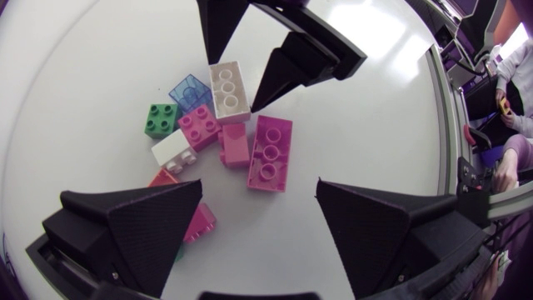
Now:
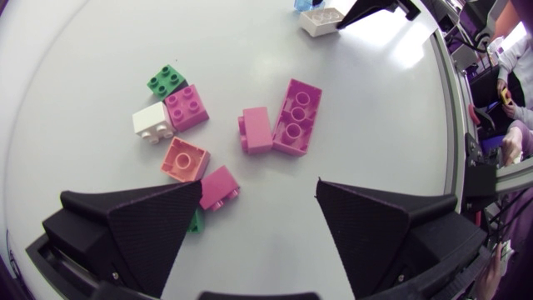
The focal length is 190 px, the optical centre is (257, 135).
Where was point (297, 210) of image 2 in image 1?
[271, 244]
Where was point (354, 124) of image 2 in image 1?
[335, 158]
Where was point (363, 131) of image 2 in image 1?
[345, 164]
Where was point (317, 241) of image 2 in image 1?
[291, 272]
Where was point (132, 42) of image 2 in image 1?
[120, 67]
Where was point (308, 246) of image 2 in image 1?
[282, 276]
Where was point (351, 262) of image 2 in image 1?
on the gripper
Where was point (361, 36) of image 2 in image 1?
hidden
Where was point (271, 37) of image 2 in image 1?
[253, 65]
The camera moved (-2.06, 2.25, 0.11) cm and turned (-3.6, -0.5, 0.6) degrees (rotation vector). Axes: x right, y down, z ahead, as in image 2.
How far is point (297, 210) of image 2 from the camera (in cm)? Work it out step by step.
In image 1: (271, 244)
Lens distortion: too large to triangulate
Depth: about 15.7 cm
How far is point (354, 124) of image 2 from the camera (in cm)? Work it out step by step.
In image 1: (335, 158)
Lens distortion: too large to triangulate
Depth: about 18.2 cm
